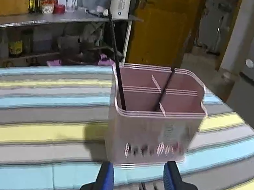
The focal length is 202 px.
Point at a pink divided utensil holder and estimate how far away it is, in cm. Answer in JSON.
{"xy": [157, 126], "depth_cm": 29.0}
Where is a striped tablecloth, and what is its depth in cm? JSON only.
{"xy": [10, 132], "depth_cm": 32.2}
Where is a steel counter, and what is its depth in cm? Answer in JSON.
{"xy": [36, 22], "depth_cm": 98.9}
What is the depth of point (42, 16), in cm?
112.9
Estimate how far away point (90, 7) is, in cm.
140.2
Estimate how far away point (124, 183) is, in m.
0.30
